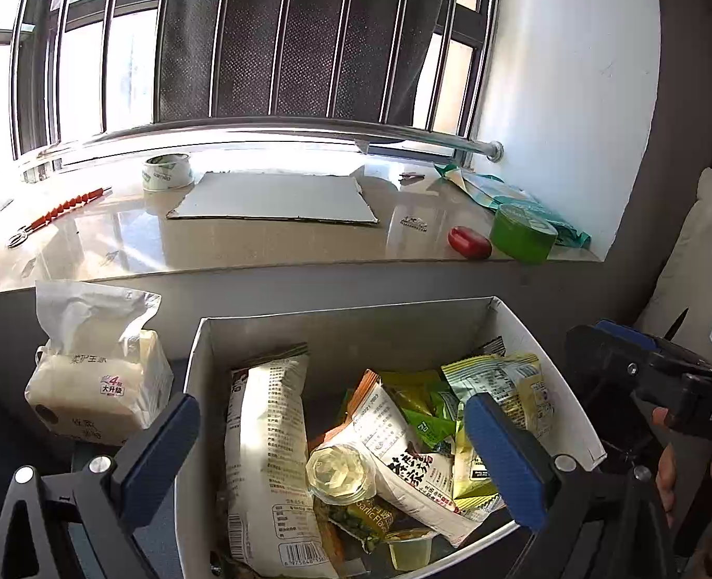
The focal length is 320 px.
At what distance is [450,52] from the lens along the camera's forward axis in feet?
2.17

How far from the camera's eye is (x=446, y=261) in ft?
1.22

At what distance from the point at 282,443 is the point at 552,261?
479 mm

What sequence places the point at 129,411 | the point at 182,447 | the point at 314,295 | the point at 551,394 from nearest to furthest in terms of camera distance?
the point at 182,447 < the point at 129,411 < the point at 551,394 < the point at 314,295

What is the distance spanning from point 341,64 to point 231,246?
0.52m

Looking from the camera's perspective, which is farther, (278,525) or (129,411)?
(129,411)

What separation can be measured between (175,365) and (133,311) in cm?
10.5

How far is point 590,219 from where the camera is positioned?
550mm

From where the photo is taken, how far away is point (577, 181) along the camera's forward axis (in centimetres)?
56.6

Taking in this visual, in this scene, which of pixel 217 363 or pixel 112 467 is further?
pixel 217 363

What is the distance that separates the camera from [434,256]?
0.37m

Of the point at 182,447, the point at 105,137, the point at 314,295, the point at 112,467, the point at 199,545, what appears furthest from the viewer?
the point at 105,137

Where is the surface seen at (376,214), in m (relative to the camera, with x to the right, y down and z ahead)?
(0.029, -0.106, 0.446)

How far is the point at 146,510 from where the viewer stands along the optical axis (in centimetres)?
5.6

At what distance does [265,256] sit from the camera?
311mm

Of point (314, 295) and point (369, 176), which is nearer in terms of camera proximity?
point (314, 295)

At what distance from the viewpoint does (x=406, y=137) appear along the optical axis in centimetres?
70.7

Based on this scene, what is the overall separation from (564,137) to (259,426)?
80.6cm

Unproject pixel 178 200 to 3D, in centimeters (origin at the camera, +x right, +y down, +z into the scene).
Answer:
(-25.8, -13.5, 40.7)

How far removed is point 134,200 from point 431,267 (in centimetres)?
44.3

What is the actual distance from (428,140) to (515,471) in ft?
2.59

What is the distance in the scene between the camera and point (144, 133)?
1.635 feet

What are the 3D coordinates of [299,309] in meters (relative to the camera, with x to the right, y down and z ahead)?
(-0.059, 0.021, 0.334)
